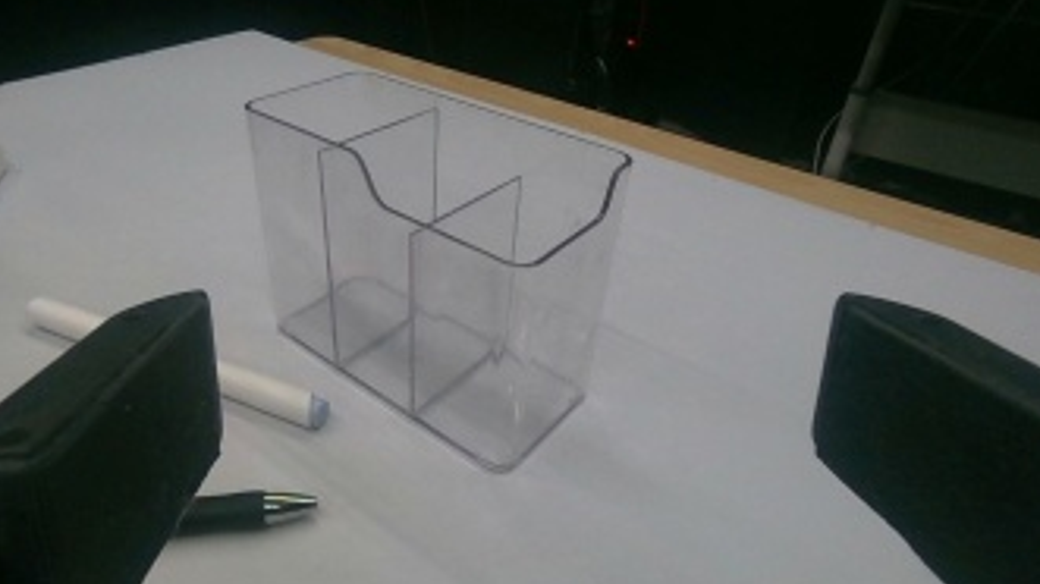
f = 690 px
- How far off is the black pen at pixel (246,510) from the organizer at pixel (441,309)? Round it. Tell me briefly.
- Around 9 centimeters.
- In this image, is the organizer narrower than 6 centimeters?
- No.
- What's the range from the camera to the white pen at pixel (246,387)? Round it. Tell me briefly.
- 26 centimeters, roughly.
- The black pen at pixel (246,510) is how far from the camera? Round it. Tell me briefly.
- 21 centimeters or so.
